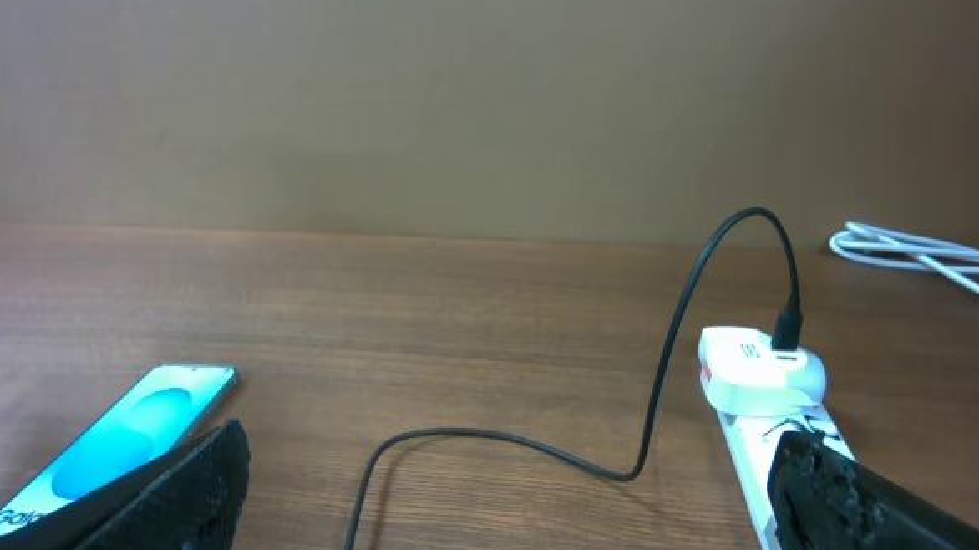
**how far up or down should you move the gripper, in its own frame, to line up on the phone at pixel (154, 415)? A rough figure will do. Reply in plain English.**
Move the gripper 17 cm down.

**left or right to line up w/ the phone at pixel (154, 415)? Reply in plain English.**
Looks like left.

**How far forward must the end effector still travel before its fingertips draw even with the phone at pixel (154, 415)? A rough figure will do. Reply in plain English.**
The phone at pixel (154, 415): 21 cm.

